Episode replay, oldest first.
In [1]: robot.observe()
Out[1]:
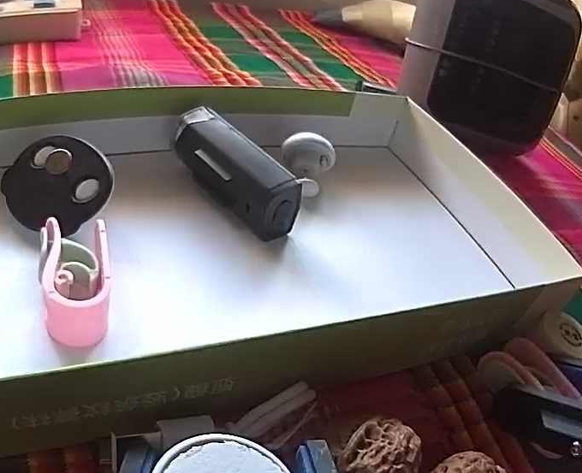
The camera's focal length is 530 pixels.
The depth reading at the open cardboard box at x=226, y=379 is 132 mm.
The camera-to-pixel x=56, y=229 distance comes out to 163 mm.
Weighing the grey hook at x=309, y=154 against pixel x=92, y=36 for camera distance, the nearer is the grey hook at x=309, y=154.
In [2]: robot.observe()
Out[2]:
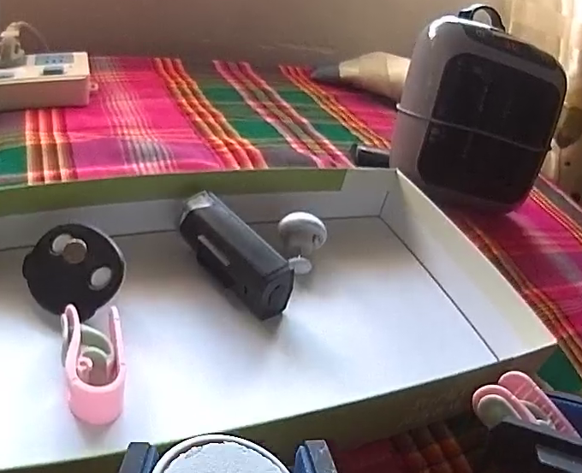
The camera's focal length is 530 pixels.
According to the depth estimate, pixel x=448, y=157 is 352 mm from the camera.
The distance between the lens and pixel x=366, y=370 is 224 mm.
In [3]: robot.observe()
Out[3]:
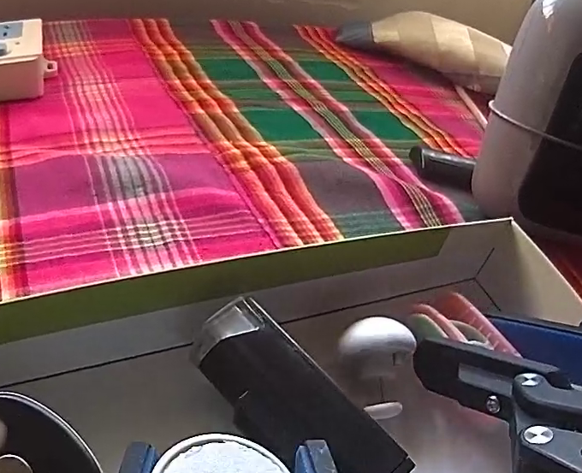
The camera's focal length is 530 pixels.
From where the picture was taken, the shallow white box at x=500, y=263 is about 210 mm away.
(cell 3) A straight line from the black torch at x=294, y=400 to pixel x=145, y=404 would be 46 mm long.
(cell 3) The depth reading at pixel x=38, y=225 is 188 mm.
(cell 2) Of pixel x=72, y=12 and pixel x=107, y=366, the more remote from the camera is pixel x=72, y=12.
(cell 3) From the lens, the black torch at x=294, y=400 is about 126 mm away.
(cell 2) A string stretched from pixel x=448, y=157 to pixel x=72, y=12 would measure 429 mm.
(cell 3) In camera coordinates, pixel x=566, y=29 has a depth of 200 mm.
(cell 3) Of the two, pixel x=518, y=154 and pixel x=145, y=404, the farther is pixel x=518, y=154.
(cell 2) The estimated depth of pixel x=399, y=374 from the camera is 227 mm.
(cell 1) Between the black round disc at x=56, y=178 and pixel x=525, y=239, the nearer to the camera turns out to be the black round disc at x=56, y=178.
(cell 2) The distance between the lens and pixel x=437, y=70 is 326 mm.
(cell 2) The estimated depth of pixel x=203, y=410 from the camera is 187 mm.
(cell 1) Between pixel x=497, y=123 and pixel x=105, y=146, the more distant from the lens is pixel x=497, y=123.
